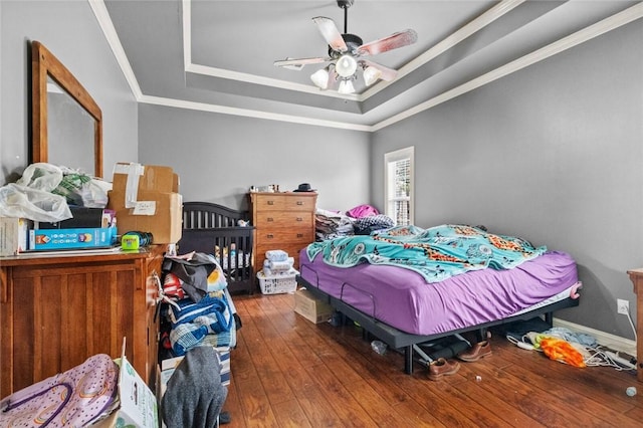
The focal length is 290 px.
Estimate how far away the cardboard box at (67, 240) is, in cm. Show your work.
Edges: (29, 240), (116, 238)
True size ≈ 32.5 cm
Apparent size = √((116 - 29)² + (240 - 238)²) = 87 px
Distance from the camera = focal length · true size / apparent size = 290 · 32.5 / 87 = 108.3 cm
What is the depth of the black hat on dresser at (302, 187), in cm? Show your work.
Edges: (294, 189), (314, 189)
True size ≈ 29.8 cm
Apparent size = 314 - 294 = 20 px
Distance from the camera = focal length · true size / apparent size = 290 · 29.8 / 20 = 432.1 cm
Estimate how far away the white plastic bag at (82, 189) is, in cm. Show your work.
Edges: (54, 188), (106, 204)
True size ≈ 23.8 cm
Apparent size = √((106 - 54)² + (204 - 188)²) = 54 px
Distance from the camera = focal length · true size / apparent size = 290 · 23.8 / 54 = 127.8 cm
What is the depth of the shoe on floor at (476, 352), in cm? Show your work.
Edges: (458, 359), (490, 343)
True size ≈ 25.8 cm
Apparent size = √((490 - 458)² + (359 - 343)²) = 36 px
Distance from the camera = focal length · true size / apparent size = 290 · 25.8 / 36 = 207.8 cm
